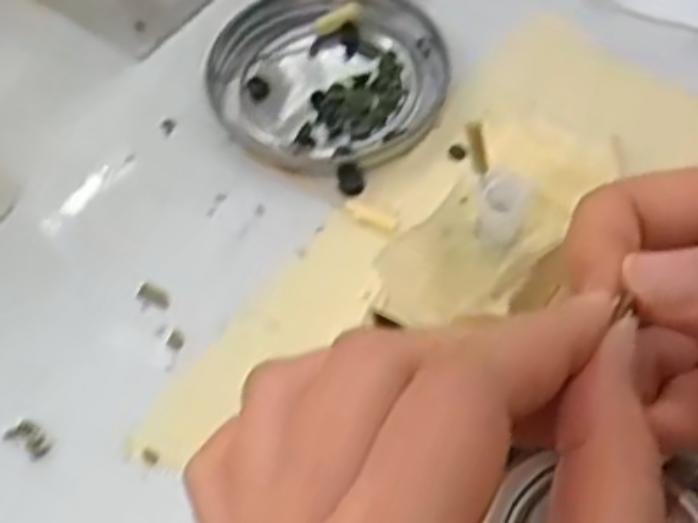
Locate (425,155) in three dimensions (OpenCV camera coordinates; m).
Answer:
(0.025, -0.034, 0.319)

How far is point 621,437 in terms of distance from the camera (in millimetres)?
173

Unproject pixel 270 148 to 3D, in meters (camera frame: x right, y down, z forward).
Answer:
(-0.025, -0.037, 0.328)

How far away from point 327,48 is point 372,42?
1.6cm

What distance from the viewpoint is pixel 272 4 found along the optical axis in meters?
0.356

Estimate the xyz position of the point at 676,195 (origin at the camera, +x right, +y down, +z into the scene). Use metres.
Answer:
(0.076, -0.015, 0.226)

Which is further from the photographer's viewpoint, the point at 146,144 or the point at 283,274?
the point at 146,144

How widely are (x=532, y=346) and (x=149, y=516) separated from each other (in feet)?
0.456

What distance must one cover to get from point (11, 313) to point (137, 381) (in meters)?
0.048

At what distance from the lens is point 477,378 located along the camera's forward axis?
0.158 metres

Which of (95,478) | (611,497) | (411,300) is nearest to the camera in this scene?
(611,497)

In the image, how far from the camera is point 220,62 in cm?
34.3

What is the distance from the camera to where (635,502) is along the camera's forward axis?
0.167 metres

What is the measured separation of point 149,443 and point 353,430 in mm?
129

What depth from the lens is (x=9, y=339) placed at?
0.298 m

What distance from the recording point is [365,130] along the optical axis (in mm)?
326

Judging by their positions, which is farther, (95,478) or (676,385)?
(95,478)

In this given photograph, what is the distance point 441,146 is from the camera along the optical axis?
0.320 m

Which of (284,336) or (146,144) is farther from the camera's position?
(146,144)

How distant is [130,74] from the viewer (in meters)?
0.352

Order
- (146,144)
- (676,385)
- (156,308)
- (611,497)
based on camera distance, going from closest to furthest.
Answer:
(611,497), (676,385), (156,308), (146,144)

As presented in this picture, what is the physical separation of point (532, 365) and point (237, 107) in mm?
198

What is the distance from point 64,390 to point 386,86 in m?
0.144
